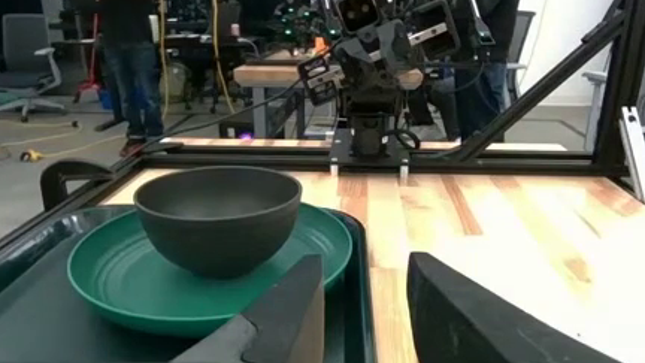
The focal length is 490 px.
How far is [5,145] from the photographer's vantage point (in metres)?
4.23

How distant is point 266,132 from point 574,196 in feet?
6.46

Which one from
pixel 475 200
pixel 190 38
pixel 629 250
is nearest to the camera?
pixel 629 250

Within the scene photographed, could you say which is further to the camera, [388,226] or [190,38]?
[190,38]

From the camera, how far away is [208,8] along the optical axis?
465.2 cm

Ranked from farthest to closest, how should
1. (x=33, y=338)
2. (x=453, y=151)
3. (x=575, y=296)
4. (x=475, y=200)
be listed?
(x=453, y=151)
(x=475, y=200)
(x=575, y=296)
(x=33, y=338)

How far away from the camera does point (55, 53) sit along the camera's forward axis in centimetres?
504.2

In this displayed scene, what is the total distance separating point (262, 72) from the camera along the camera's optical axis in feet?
7.34

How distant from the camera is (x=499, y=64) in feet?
6.46

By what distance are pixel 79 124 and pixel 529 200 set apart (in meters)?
5.19

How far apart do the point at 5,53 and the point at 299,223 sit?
5.37 m

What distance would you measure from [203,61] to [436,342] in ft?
16.45

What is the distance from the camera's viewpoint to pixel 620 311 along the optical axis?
415 millimetres

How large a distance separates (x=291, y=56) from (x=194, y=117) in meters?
2.35

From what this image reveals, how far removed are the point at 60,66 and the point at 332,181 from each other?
5399mm

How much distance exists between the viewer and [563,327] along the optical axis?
395mm

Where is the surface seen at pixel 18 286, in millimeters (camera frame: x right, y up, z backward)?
(-288, -99, -455)

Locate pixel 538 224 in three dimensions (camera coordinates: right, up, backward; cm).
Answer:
(26.6, -5.3, -59.1)

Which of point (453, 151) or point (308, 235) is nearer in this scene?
point (308, 235)

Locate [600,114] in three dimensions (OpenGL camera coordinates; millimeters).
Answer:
(424, 102, -730)

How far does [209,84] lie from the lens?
16.083 ft

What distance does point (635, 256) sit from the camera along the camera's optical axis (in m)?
0.51

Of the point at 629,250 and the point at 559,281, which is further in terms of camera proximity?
the point at 629,250
